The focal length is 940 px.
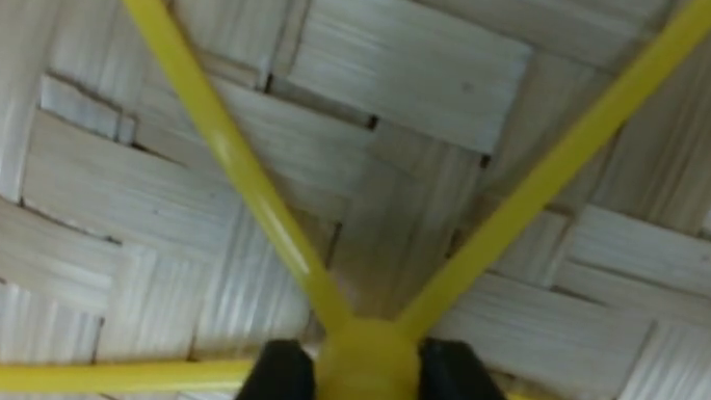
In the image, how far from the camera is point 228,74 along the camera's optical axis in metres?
0.116

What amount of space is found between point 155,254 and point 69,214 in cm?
1.2

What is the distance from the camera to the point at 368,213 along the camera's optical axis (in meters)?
0.119

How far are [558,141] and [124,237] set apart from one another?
5.8 centimetres

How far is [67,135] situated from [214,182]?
1.9cm

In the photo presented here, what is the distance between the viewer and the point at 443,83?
114mm

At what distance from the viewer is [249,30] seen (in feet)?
0.374

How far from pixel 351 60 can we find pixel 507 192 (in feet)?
0.084

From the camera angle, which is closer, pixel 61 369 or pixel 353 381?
pixel 353 381

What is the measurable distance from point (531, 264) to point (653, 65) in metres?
0.030

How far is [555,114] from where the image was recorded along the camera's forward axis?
0.375 ft

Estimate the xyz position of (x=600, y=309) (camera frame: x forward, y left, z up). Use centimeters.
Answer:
(12.7, -3.3, -1.5)

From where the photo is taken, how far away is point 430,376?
106 mm

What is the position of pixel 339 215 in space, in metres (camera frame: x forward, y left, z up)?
(0.120, 0.002, -0.002)

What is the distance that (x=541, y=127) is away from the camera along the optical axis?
0.115m

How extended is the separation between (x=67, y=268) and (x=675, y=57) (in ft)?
0.272

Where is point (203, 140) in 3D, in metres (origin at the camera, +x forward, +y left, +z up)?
(0.118, 0.019, 0.007)

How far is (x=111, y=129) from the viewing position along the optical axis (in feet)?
0.388

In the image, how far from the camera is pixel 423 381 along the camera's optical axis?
0.356 feet
